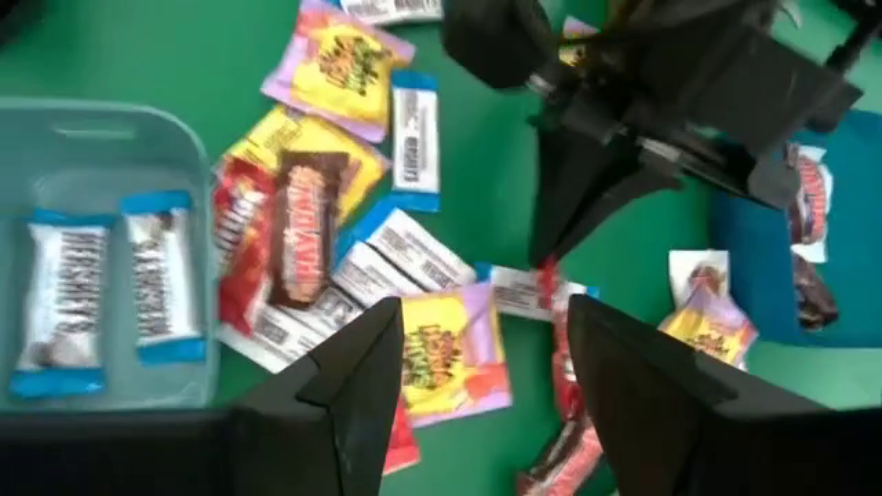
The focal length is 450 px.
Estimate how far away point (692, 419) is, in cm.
6.1
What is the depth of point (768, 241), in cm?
31.5
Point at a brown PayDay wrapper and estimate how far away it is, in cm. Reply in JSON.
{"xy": [305, 226], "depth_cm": 24.5}
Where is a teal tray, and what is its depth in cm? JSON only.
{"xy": [90, 152], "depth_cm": 22.7}
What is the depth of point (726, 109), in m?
0.157
